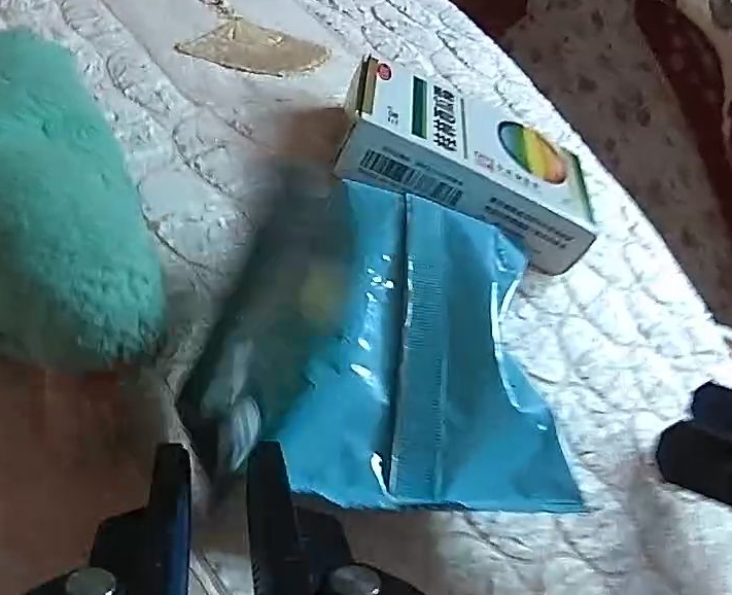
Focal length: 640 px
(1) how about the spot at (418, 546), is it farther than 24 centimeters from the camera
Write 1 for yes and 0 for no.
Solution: 0
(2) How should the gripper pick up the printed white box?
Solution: Grip it gently across its narrow sides so the cardboard isn't crushed.
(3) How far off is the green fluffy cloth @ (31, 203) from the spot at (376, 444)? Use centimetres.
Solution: 9.2 centimeters
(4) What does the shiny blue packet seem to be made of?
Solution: Thin plastic or foil film
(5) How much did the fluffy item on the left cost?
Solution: I can't tell its price from a photo.
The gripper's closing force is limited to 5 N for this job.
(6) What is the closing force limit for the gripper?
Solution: 5 N
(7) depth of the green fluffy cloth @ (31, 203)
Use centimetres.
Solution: 10.4 centimeters
